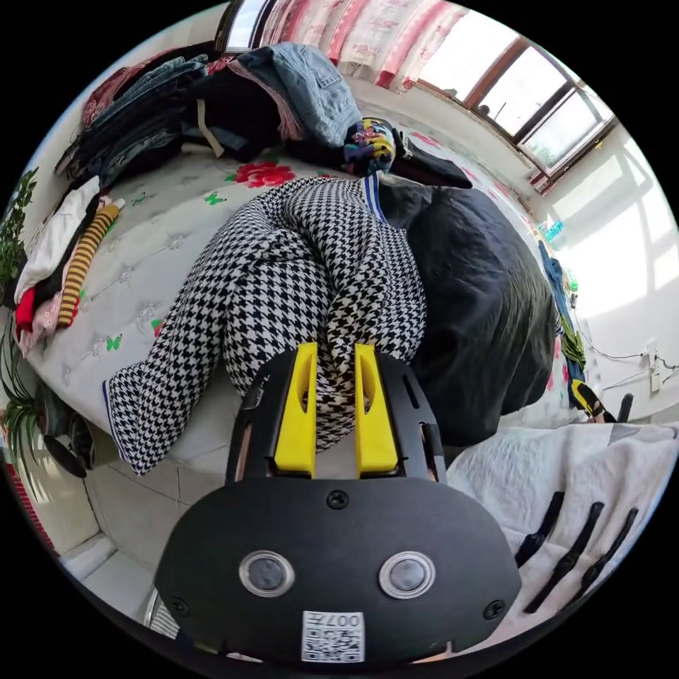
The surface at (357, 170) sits 0.399 metres from the camera.
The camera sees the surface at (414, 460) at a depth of 0.061 metres.
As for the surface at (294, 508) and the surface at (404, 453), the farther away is the surface at (404, 453).
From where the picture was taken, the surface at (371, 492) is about 0.047 metres away.
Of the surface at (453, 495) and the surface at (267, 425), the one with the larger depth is the surface at (267, 425).
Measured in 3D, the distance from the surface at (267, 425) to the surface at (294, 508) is 0.035 metres.
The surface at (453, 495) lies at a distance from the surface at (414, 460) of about 0.019 metres.
